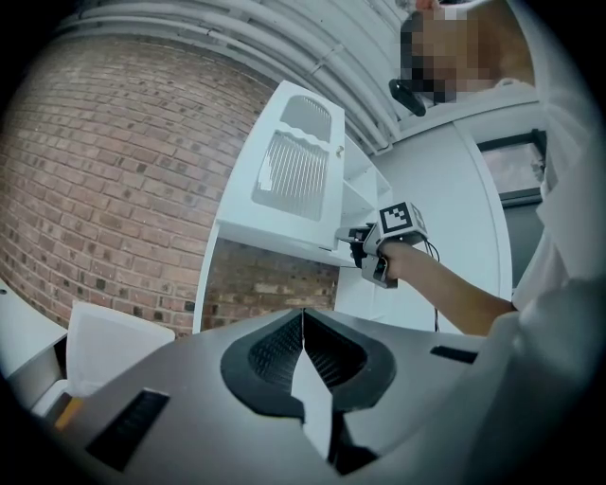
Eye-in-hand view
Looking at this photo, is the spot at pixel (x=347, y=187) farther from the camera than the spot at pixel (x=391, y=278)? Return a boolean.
true

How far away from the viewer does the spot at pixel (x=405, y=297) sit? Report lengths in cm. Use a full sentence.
The depth of the spot at pixel (x=405, y=297) is 92 cm.

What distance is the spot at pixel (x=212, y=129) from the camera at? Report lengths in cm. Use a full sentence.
The distance from the camera to the spot at pixel (x=212, y=129) is 52 cm.

